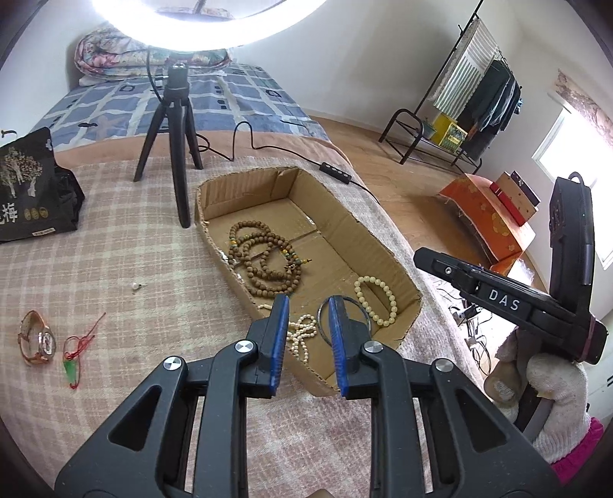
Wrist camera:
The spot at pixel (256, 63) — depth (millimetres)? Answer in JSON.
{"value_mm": 1168}
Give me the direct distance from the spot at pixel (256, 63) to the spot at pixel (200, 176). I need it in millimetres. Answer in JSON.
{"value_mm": 1325}
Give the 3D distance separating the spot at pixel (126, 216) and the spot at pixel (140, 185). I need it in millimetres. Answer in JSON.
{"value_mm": 65}
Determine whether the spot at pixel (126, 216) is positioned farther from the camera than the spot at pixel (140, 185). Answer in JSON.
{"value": false}
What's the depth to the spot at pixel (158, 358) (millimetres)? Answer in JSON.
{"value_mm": 171}
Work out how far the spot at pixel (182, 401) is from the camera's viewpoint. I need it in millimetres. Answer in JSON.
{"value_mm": 58}
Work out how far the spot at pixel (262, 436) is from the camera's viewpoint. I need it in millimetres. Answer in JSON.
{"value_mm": 159}
